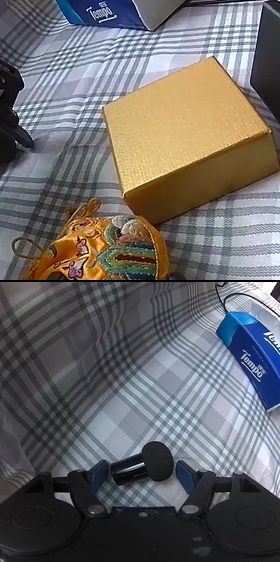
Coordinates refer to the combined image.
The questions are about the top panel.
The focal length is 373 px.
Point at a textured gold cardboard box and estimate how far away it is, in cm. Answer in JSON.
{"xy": [186, 139], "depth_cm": 19.5}
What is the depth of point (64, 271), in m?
0.137
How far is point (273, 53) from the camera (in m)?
0.197
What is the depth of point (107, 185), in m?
0.244
